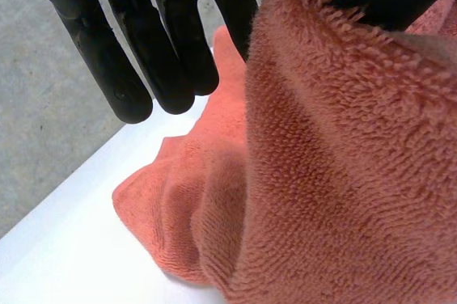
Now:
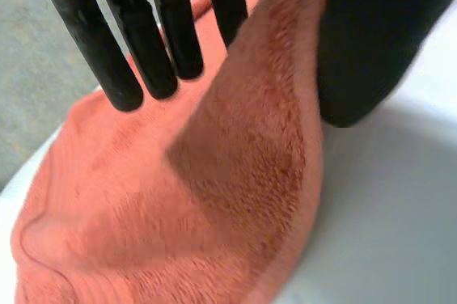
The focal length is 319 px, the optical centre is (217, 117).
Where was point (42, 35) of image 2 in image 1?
out of view
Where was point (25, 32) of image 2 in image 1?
out of view
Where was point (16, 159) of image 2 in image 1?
out of view
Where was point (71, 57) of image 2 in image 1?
[18, 171]
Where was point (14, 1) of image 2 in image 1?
out of view
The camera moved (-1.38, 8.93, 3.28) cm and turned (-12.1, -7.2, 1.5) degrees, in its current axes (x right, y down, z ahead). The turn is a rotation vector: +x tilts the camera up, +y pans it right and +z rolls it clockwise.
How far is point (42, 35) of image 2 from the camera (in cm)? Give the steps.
Match in image 1: out of view, so can't triangulate
Depth ≈ 54.5 cm
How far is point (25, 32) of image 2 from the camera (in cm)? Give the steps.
Match in image 1: out of view, so can't triangulate
Depth ≈ 53.4 cm
